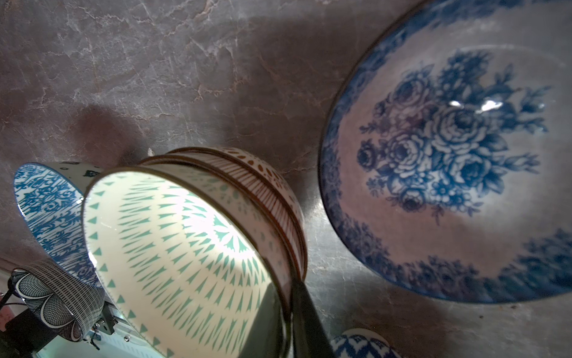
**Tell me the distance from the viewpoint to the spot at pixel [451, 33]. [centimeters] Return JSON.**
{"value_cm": 8.3}

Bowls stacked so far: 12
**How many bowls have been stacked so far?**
12 bowls

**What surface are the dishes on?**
A grey, marble-look surface

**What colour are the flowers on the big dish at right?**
The flowers are blue.

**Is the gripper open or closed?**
Closed, or nearly so

